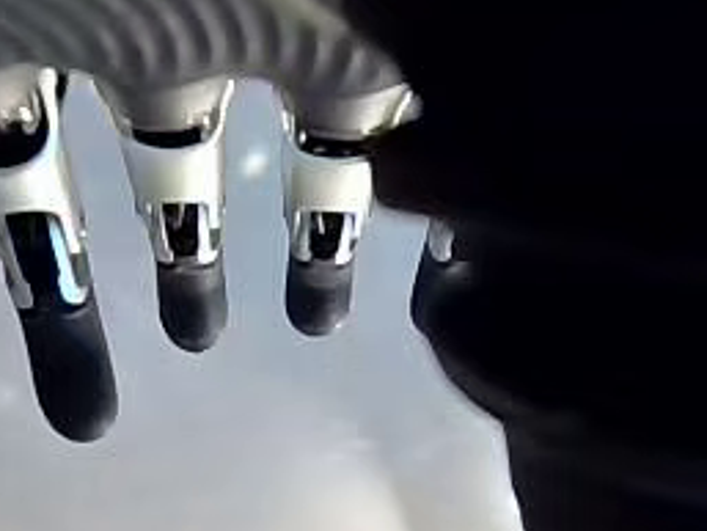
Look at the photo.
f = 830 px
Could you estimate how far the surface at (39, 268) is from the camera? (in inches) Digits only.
5.5
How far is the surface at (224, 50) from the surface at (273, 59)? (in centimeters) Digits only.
0.5
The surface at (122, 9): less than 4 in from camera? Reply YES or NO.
YES
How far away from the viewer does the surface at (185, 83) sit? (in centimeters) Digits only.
9.2
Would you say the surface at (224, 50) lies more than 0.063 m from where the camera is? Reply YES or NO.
YES
